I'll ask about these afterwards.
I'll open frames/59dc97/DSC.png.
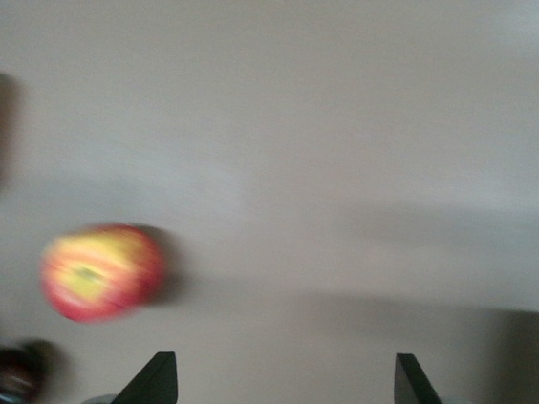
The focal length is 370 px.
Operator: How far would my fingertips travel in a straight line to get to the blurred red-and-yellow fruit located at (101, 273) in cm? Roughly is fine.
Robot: ~16 cm
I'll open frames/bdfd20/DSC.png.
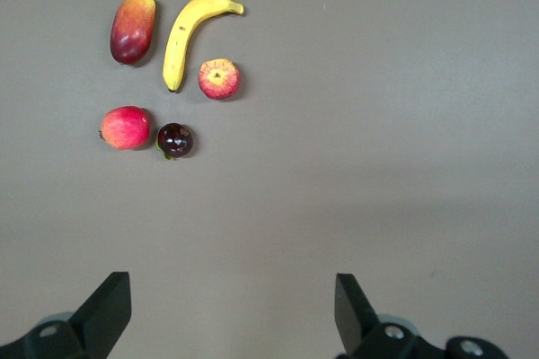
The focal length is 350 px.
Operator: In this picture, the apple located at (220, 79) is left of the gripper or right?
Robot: left
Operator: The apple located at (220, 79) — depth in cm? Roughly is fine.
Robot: ~57 cm
